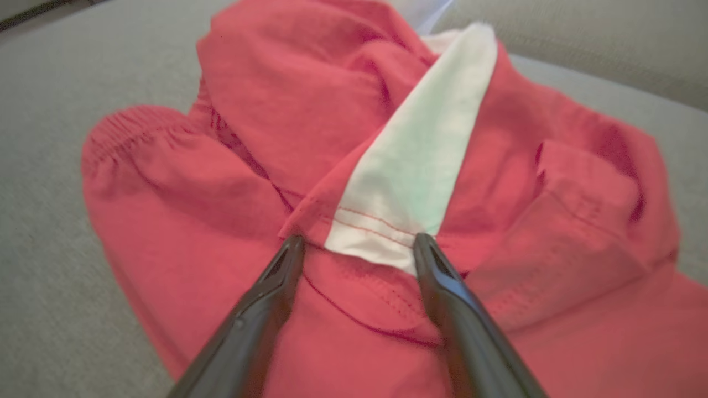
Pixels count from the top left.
Who's farther from the camera here, the spot at pixel [481, 15] or the spot at pixel [341, 181]?
Answer:
spot at pixel [481, 15]
Tell me the distance from the viewpoint to the spot at pixel [456, 92]. Report lengths in inches. Leave out the unit.
Answer:
4.2
Does the spot at pixel [226, 347] or the spot at pixel [406, 166] sit farther from the camera?
Answer:
spot at pixel [406, 166]
Checking: how far is the spot at pixel [406, 166] from the spot at pixel [456, 92] in inches? Leave out the unit.
Answer:
1.5
What depth does the camera see the spot at pixel [369, 30] at in inches? Leave out the unit.
Answer:
5.3
Compute the depth of the spot at pixel [555, 34] in camera coordinates. Report lengths in inches. Leave out the unit.
Answer:
12.0
how far is the spot at pixel [481, 15] from the spot at pixel [226, 347] in real life
Report lengths in inches. Leave out the unit.
Answer:
17.4
